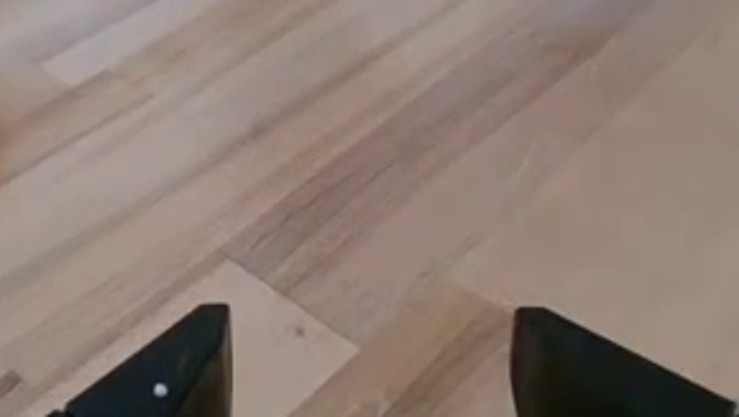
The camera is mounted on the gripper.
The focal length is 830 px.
I need to know which of the spot at pixel (405, 44) and the spot at pixel (420, 259) is farther from the camera. Answer in JSON.
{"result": "spot at pixel (405, 44)"}
Guess how far the spot at pixel (303, 182) is from the lens. (Unit: mm) Answer in JSON.
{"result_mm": 210}
Of the spot at pixel (272, 221) and the spot at pixel (149, 101), which lies nearer to the camera? Answer in JSON.
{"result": "spot at pixel (272, 221)"}
